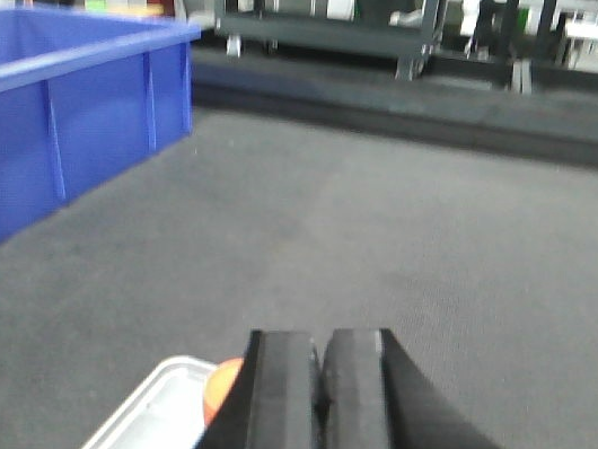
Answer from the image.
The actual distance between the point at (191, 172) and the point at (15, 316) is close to 14 inches.
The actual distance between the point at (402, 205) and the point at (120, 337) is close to 16 inches.
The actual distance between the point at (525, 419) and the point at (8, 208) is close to 21 inches.
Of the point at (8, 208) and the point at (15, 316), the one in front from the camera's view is the point at (15, 316).
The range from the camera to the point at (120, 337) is 19 inches.
